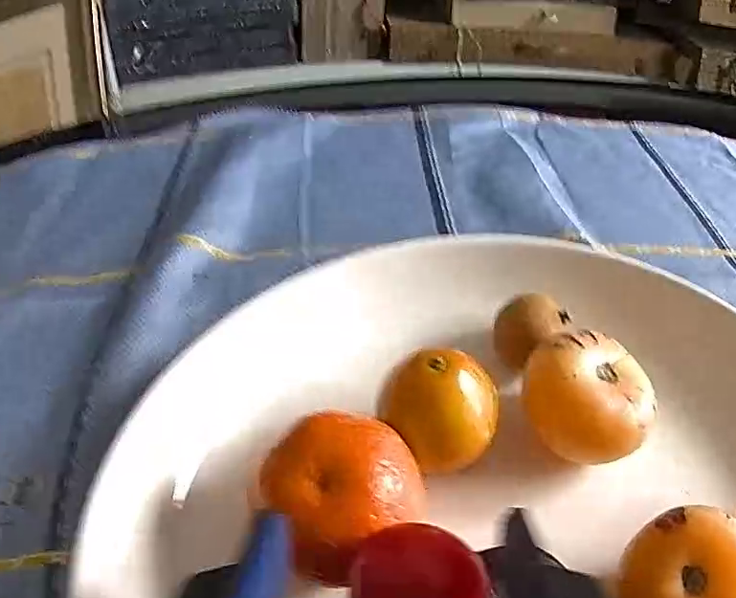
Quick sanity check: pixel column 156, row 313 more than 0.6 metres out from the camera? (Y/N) N.
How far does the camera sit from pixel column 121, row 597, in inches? 5.2 inches.
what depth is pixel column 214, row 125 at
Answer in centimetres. 40.8 centimetres.
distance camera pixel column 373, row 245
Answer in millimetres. 293 millimetres.
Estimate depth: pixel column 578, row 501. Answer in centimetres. 17.5 centimetres.
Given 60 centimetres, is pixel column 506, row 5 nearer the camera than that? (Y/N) N.
